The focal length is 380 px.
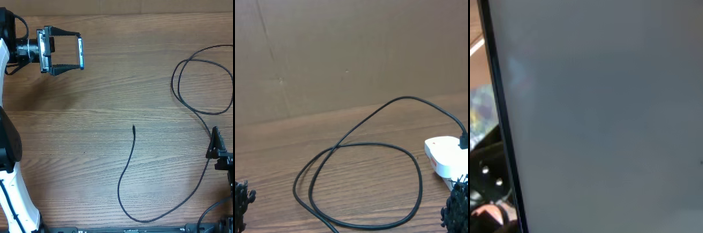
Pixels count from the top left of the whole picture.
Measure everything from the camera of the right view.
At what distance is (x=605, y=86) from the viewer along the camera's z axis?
3.00 inches

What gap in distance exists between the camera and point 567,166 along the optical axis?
0.281 feet

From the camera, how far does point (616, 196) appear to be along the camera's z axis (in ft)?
0.281

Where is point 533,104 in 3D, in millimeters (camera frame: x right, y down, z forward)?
(-10, -3, 82)

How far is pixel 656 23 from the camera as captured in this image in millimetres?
69

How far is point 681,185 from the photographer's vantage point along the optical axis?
8.0cm

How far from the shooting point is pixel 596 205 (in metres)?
0.088

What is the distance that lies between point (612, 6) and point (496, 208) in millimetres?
547

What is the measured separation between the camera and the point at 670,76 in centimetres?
7.2

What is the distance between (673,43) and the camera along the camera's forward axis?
0.069 meters

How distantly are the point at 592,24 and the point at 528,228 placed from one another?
0.052m

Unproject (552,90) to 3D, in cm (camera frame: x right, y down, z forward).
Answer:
(-0.6, -0.5, 8.0)

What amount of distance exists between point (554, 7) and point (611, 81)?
0.017 meters

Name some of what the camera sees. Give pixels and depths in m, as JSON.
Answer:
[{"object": "phone", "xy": [688, 131], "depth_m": 0.075}]
